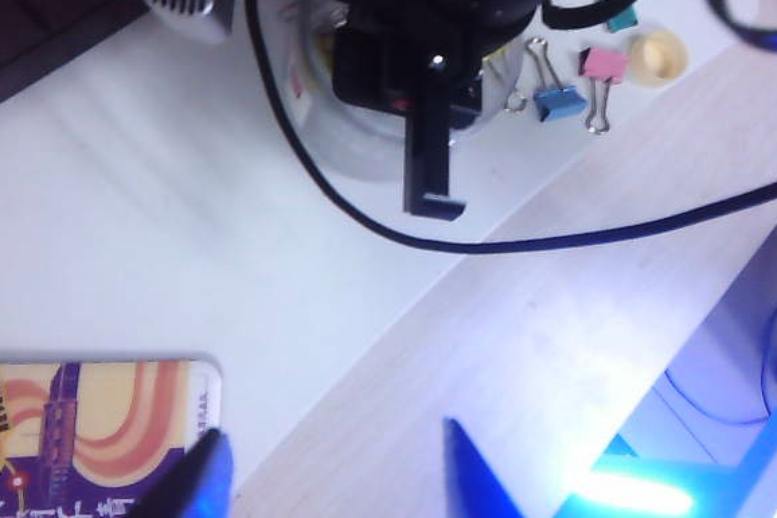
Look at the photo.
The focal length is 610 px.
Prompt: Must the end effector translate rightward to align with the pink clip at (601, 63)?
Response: Yes.

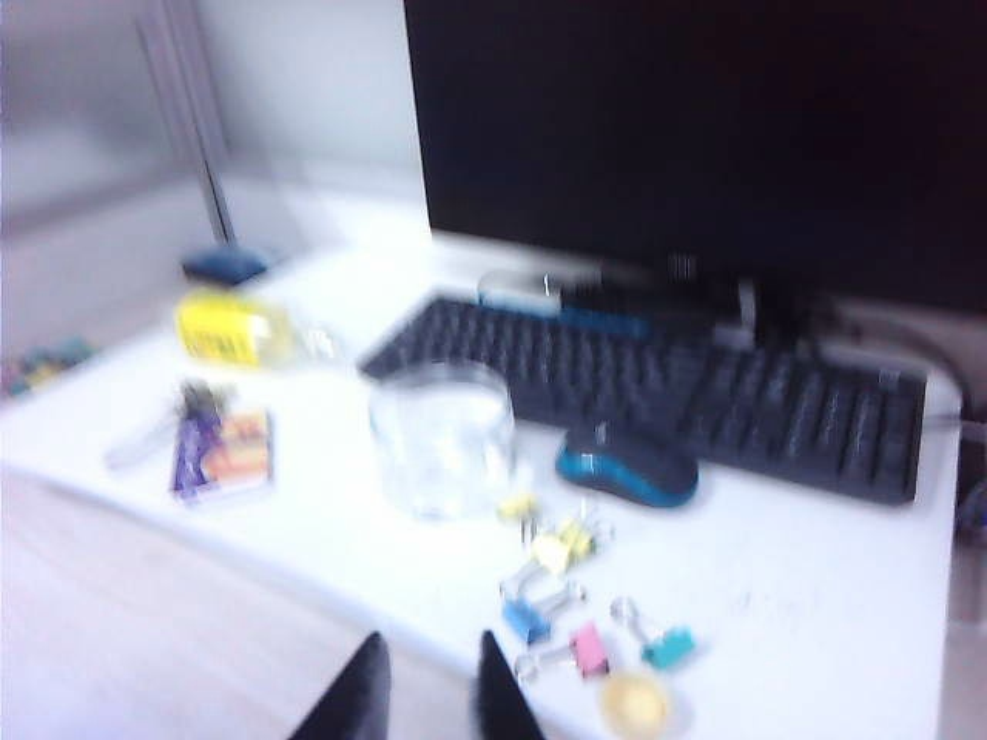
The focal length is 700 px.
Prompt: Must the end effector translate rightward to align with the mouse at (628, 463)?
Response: Yes.

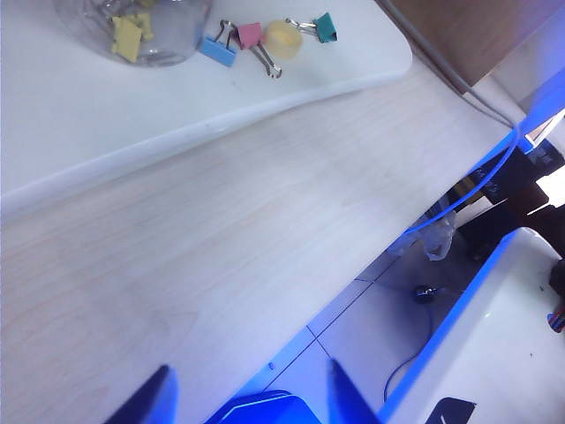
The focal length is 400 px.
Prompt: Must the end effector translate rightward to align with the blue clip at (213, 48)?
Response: No.

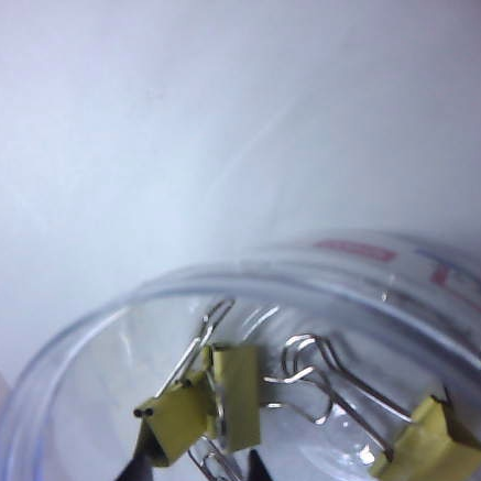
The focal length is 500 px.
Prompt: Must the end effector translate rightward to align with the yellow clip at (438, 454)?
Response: Yes.

